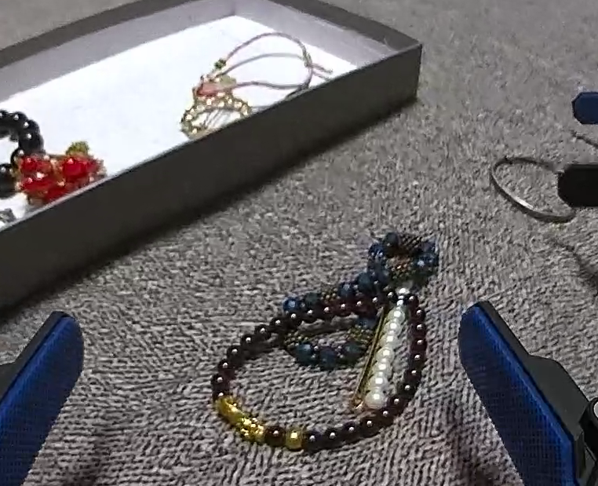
Find a grey shallow box and give the pixel.
Answer: (147, 196)
Find the distance between the point at (381, 157) and the point at (113, 155). Roughly is fine.
Answer: Roughly 14 centimetres
